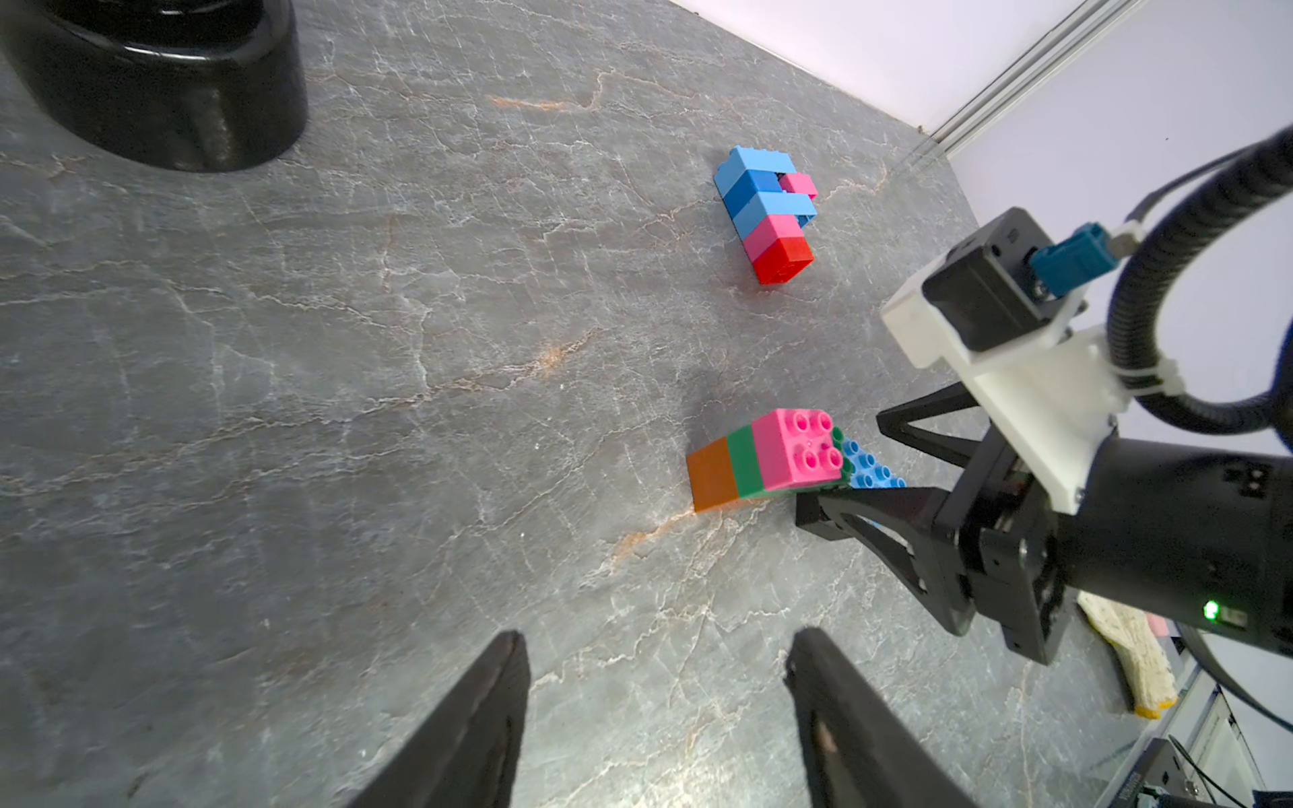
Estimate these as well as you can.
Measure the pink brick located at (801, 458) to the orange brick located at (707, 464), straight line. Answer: Roughly 6.2 centimeters in a straight line.
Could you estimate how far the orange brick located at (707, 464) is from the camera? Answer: 24.9 centimeters, roughly.
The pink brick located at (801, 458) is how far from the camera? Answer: 19.9 centimeters from the camera.
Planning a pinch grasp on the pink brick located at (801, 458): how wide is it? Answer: My estimate is 3.5 centimeters.
